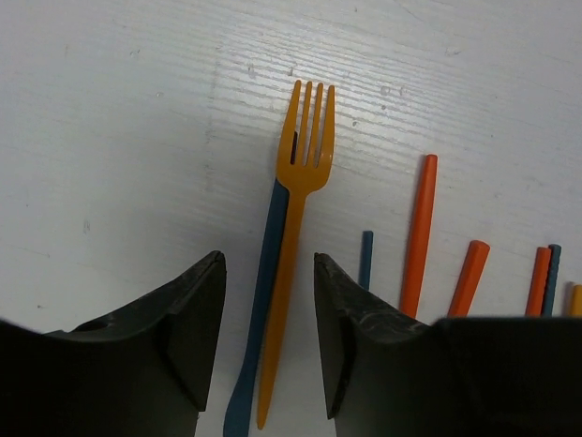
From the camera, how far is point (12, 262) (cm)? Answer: 17.8
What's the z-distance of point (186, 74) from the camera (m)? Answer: 0.159
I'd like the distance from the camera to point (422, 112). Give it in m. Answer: 0.162
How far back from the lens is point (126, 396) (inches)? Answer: 2.4
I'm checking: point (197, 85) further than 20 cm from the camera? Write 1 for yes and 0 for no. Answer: 0
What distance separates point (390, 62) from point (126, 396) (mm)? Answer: 154
